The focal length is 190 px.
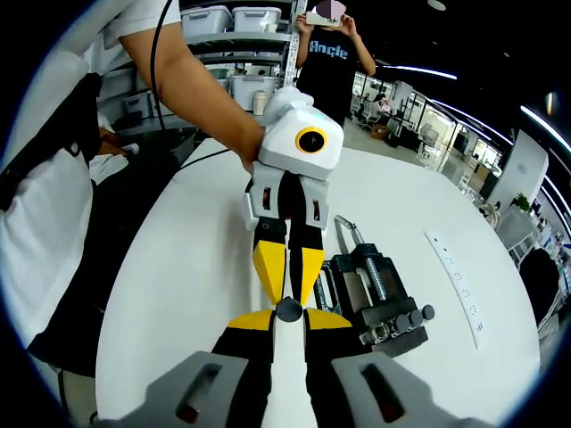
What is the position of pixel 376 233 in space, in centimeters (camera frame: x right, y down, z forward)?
(16.2, 2.5, 32.4)

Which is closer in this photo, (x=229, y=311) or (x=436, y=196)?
(x=229, y=311)

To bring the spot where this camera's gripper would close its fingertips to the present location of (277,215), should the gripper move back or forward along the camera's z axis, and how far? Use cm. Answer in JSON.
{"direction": "forward", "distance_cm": 3.4}

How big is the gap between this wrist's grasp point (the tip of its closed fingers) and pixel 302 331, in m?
0.086

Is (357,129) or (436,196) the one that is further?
(357,129)

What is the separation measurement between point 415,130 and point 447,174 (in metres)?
1.400

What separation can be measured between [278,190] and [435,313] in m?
0.301

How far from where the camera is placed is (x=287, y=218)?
21.3 centimetres

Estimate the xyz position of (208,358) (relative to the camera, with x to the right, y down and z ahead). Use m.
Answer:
(-0.029, 0.051, 0.050)

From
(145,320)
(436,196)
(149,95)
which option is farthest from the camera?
(149,95)

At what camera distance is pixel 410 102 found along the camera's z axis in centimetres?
374.5

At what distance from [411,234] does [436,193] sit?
0.367m

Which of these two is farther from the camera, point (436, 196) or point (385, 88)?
point (385, 88)

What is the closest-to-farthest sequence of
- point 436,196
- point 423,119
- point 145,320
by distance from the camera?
point 145,320 < point 436,196 < point 423,119

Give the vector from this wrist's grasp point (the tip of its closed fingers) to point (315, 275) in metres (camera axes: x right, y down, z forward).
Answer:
(0.017, -0.018, 0.020)

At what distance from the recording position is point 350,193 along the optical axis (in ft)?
1.351

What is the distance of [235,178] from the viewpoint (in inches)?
15.45

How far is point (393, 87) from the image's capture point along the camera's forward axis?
3843 millimetres

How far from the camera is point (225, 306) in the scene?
19.3cm

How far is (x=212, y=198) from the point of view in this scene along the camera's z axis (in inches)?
13.15

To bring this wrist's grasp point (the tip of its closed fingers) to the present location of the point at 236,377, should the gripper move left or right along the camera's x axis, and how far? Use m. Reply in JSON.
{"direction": "left", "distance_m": 0.021}

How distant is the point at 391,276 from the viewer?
0.223 m

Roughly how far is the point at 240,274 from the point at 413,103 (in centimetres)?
608.8

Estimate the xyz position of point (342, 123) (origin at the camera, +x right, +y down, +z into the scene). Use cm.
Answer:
(31.4, -56.9, 97.6)

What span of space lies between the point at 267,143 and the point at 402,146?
16.281 ft

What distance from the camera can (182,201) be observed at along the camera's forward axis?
0.317 meters

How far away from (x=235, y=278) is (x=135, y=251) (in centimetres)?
17.3
